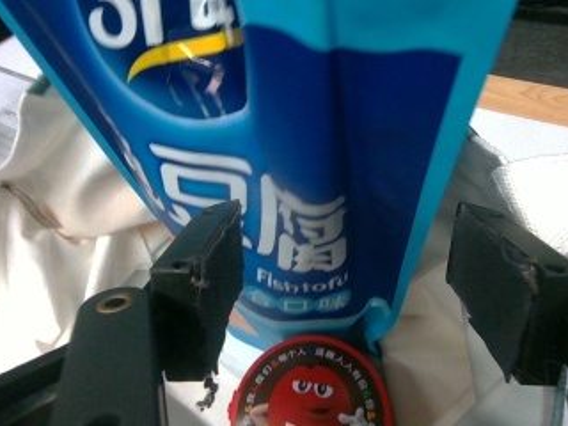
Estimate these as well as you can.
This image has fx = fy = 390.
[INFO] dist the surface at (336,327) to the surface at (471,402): 3.9 inches
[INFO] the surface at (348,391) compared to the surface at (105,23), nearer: the surface at (105,23)
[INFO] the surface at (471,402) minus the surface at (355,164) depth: 3.8 inches
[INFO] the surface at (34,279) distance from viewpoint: 8.7 inches
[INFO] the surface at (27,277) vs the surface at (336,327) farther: the surface at (27,277)
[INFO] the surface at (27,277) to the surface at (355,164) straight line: 8.2 inches
